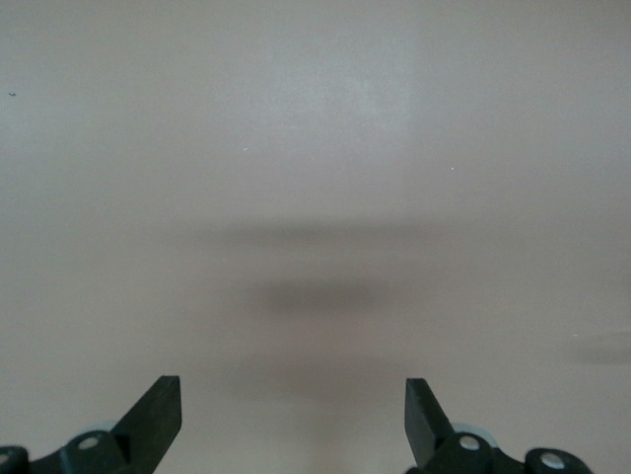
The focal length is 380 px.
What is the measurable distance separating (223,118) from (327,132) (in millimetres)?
138

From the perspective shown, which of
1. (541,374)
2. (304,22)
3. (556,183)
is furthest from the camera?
(541,374)

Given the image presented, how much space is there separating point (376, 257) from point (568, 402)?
37.5 centimetres

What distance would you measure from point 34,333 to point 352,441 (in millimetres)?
521

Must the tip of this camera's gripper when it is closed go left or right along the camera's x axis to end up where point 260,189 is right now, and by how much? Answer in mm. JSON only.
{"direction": "left", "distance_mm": 68}

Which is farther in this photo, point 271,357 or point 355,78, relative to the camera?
point 271,357

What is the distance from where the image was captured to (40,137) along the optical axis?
51.1 centimetres

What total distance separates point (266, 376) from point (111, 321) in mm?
247

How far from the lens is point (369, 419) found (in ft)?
1.942

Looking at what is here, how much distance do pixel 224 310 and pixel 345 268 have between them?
0.189 m

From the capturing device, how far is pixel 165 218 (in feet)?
1.744

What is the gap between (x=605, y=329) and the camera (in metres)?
0.547

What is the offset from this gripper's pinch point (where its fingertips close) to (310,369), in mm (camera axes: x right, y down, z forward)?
(-3, 132, 414)

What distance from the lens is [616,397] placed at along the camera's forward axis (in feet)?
1.874

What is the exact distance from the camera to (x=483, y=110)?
484mm

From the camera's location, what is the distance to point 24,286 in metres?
0.563

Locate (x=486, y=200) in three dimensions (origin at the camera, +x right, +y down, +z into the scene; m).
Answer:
(0.225, -0.054, 0.511)

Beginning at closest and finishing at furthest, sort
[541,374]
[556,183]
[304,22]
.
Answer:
[304,22]
[556,183]
[541,374]

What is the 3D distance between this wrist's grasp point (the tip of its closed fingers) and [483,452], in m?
0.084

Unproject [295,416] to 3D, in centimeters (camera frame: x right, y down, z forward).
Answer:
(-3.7, 27.4, 59.7)

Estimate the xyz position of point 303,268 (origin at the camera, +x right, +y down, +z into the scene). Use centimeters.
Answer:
(-2.2, 3.8, 54.1)

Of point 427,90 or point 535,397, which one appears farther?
point 535,397

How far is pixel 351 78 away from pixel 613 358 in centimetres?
55.0

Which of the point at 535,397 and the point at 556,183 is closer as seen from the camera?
the point at 556,183

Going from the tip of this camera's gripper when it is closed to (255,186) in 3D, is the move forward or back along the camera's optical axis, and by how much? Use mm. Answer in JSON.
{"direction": "forward", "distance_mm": 353}

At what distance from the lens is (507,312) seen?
54.6cm

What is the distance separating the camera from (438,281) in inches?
21.22
